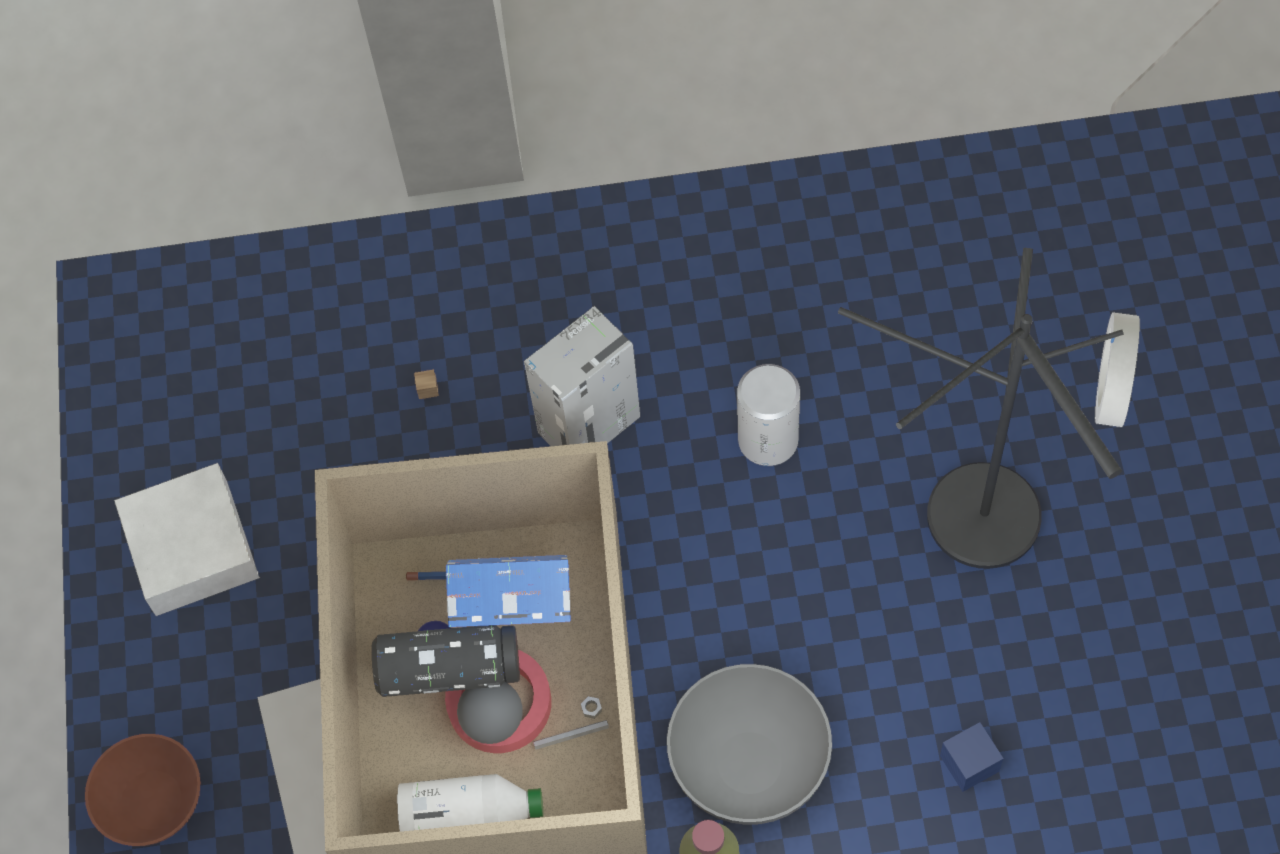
**Question:** In this picture, how far from the camera is the box at (584, 383)?
1) 236 centimetres
2) 152 centimetres
**Answer:** 1) 236 centimetres

**Question:** Ranking the jar at (445, 660) and the spot at pixel (50, 779) by distance from the camera, which comes out farther?
1) the spot at pixel (50, 779)
2) the jar at (445, 660)
**Answer:** 1) the spot at pixel (50, 779)

**Question:** Estimate the camera's range to the nut at (588, 702).
1) 1229 centimetres
2) 711 centimetres
3) 238 centimetres
4) 411 centimetres
**Answer:** 3) 238 centimetres

**Question:** Which of the spot at pixel (407, 598) and the spot at pixel (1005, 65) is at the greater distance from the camera?
1) the spot at pixel (407, 598)
2) the spot at pixel (1005, 65)
**Answer:** 2) the spot at pixel (1005, 65)

**Question:** What's the 3D distance the nut at (588, 702) to the box at (584, 383)?
1) 144 centimetres
2) 16 centimetres
3) 33 centimetres
4) 69 centimetres
**Answer:** 3) 33 centimetres

**Question:** What's the camera's distance to the spot at pixel (675, 648)?
1) 160 centimetres
2) 241 centimetres
**Answer:** 2) 241 centimetres

